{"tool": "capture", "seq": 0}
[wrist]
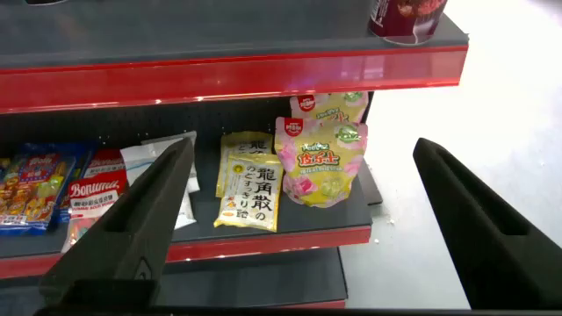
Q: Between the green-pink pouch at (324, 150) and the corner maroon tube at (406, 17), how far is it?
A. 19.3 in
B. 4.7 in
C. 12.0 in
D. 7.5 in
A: C
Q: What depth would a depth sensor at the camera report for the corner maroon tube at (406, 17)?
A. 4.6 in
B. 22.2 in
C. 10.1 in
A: C
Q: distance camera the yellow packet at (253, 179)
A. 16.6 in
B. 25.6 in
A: B
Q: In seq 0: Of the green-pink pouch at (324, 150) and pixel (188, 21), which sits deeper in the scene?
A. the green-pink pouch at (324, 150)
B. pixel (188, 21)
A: A
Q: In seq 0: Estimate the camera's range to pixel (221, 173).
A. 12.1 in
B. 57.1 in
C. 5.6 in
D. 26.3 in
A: D
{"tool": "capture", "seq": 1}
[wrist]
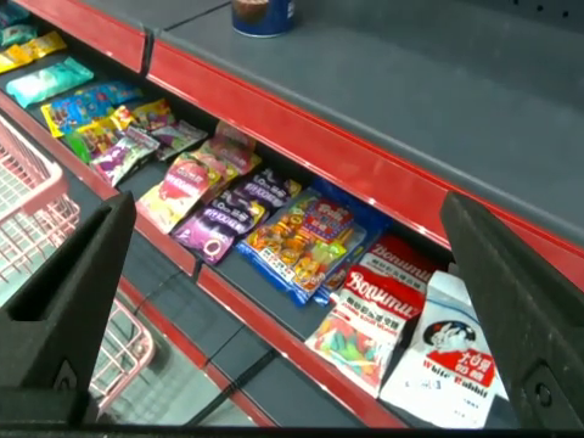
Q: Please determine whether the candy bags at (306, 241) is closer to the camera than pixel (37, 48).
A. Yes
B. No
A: A
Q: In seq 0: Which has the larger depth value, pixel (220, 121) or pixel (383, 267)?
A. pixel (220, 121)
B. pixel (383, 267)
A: B
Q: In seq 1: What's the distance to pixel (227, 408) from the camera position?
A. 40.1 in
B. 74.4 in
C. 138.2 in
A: A
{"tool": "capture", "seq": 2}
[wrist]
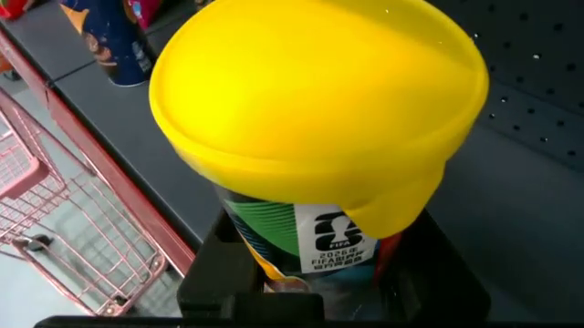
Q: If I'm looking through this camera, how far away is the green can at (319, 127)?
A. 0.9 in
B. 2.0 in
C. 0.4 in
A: B
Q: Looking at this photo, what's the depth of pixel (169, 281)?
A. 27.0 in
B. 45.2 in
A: B
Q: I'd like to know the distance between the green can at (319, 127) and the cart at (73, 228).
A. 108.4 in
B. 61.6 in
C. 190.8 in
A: B
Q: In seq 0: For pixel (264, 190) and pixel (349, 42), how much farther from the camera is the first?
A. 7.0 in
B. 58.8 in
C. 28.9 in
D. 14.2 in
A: D
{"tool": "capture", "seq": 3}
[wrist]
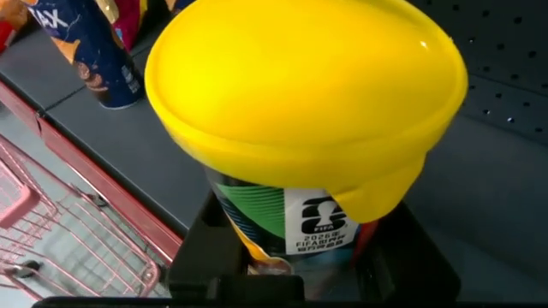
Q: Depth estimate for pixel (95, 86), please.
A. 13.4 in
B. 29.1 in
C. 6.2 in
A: A
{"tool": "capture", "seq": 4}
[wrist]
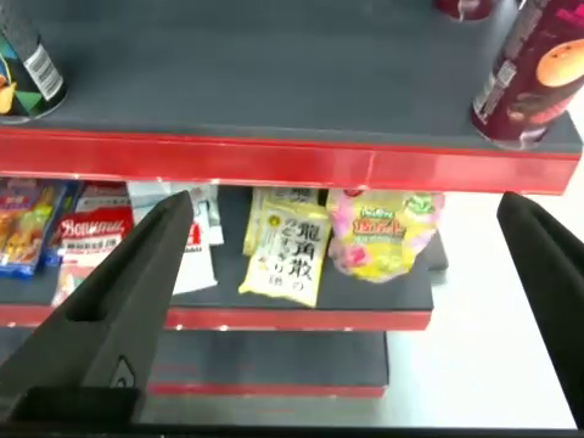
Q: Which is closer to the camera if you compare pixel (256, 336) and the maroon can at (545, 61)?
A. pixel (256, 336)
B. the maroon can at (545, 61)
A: B
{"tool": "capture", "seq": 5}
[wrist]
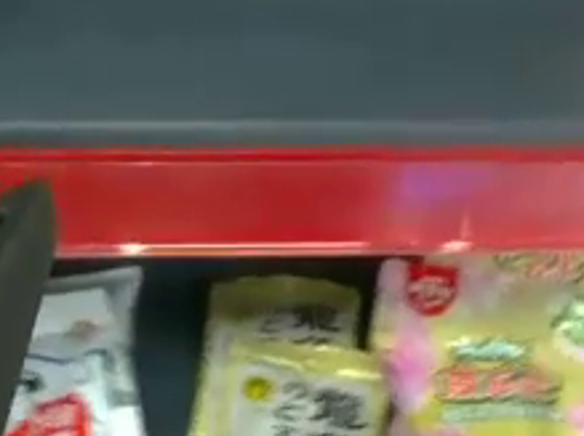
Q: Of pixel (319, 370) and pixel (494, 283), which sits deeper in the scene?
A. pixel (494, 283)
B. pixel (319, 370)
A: B
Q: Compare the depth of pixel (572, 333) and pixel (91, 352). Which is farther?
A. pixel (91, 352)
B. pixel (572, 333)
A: A
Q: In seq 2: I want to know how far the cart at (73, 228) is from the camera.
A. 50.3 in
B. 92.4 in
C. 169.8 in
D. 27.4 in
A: A
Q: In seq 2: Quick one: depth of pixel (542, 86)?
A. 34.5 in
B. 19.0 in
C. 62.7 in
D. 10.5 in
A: D
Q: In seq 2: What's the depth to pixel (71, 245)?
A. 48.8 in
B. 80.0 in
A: A
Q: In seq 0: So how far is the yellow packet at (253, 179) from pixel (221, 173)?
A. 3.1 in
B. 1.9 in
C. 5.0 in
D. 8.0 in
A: A
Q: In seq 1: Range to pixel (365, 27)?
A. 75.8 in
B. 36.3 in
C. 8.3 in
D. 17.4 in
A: D
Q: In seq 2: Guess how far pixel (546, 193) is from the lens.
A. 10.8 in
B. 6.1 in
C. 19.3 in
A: A
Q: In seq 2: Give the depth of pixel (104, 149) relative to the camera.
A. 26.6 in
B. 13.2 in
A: B
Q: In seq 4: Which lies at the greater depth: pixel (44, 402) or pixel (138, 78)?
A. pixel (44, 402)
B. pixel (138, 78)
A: B
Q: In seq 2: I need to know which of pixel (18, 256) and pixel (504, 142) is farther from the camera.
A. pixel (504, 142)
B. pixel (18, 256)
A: B
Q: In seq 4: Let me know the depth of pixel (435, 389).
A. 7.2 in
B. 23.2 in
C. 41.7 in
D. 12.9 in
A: C
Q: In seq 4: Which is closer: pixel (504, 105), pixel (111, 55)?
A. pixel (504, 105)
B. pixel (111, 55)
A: A
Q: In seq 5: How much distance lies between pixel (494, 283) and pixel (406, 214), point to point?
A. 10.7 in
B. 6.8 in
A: A
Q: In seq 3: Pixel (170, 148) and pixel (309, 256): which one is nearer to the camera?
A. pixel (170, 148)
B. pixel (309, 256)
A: B
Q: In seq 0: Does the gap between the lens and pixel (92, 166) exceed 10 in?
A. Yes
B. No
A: A
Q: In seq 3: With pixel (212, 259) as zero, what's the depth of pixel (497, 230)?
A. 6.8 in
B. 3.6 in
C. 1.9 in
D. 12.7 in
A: A
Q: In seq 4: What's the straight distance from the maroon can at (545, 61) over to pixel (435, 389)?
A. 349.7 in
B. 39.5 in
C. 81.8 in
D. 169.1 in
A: B
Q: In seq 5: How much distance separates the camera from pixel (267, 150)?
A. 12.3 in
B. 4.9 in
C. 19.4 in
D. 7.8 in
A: A
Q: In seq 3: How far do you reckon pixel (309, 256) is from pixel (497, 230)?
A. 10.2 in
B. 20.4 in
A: A
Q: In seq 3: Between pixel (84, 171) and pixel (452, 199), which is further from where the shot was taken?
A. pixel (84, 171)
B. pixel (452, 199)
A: A
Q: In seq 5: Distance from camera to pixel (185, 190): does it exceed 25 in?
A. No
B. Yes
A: A
